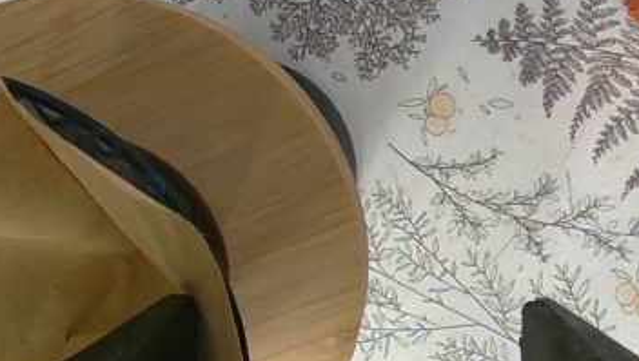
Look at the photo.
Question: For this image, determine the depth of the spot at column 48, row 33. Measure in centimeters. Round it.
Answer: 17 centimeters

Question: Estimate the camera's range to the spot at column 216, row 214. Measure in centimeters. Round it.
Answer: 17 centimeters

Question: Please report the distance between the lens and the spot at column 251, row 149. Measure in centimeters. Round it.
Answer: 16 centimeters

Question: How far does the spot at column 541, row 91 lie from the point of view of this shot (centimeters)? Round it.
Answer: 29 centimeters

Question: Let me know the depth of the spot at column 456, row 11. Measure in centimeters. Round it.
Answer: 29 centimeters

